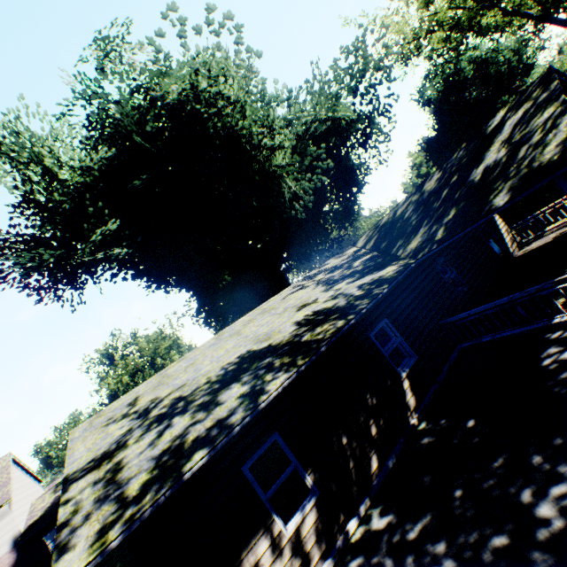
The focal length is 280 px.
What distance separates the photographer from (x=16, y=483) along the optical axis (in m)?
28.4

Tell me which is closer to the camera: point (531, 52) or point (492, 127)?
point (492, 127)

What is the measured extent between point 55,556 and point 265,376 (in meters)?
3.99

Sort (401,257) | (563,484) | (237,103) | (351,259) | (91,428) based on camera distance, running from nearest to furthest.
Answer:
(563,484)
(91,428)
(401,257)
(351,259)
(237,103)

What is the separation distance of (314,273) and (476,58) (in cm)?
8111

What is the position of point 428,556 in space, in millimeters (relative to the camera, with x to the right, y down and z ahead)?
(2397, 4523, 4691)

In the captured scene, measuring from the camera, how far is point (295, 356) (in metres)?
6.41

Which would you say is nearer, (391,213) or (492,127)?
(492,127)

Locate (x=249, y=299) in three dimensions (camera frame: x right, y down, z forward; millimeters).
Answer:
(-2827, 1359, 23500)

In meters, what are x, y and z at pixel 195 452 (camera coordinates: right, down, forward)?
(-1.47, 2.82, 4.73)

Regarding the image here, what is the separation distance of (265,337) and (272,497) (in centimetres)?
566

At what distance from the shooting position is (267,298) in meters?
23.6

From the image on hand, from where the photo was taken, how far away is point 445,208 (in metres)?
9.36

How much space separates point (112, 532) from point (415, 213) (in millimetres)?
12442

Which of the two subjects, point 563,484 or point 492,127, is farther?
point 492,127

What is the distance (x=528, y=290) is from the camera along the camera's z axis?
7.77 meters

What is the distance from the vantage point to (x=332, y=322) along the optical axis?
726 cm

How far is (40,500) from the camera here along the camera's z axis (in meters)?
28.3

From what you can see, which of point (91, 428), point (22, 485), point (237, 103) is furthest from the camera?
point (22, 485)

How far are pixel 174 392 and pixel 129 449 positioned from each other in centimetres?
205

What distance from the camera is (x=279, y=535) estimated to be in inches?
221

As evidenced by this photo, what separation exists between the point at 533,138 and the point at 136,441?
1205 cm

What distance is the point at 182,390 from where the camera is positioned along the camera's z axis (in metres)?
7.71
